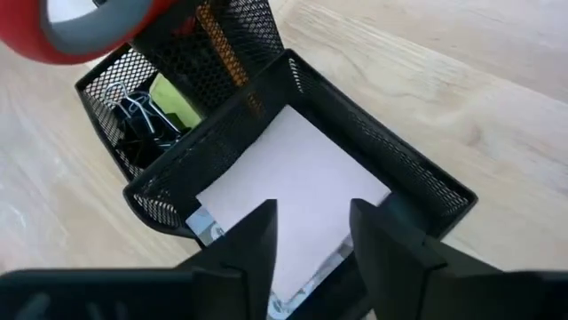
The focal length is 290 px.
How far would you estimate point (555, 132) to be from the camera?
0.147 metres

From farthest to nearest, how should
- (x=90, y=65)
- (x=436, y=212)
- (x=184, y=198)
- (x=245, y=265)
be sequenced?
(x=90, y=65) → (x=184, y=198) → (x=436, y=212) → (x=245, y=265)

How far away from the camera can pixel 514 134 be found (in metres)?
0.151

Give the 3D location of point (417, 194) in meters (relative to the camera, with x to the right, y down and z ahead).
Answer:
(0.066, 0.016, 0.142)

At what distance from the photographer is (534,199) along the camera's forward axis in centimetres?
13.9

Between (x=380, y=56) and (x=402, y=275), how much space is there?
0.157m

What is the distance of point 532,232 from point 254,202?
0.456 feet

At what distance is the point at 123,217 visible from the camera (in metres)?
0.189

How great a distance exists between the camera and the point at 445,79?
0.170 meters

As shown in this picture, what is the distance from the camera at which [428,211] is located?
0.145m

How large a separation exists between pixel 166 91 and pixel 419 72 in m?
0.159

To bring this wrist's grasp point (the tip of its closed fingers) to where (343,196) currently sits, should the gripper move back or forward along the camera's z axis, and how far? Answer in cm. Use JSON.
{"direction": "forward", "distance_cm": 4.8}

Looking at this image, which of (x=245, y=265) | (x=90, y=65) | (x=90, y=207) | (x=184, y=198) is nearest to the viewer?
(x=245, y=265)

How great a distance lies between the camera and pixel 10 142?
23.8cm

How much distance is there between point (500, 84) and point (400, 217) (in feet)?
0.319

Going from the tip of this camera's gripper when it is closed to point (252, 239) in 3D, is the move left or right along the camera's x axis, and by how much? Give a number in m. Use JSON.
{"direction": "left", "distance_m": 0.019}

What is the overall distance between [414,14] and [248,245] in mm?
195

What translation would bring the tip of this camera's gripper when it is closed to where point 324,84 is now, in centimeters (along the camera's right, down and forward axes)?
(0.8, -5.5, 2.6)

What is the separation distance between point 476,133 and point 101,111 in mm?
224

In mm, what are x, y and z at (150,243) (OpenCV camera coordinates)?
(-84, 51, 178)

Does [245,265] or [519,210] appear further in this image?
[519,210]

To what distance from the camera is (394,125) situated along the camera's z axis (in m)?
0.168

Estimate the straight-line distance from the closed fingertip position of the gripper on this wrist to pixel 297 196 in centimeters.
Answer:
5.3

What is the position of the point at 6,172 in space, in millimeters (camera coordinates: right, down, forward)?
(-222, 9, 227)

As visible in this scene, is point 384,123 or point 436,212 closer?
point 436,212

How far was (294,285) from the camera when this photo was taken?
147 millimetres

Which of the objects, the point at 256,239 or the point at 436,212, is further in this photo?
the point at 436,212
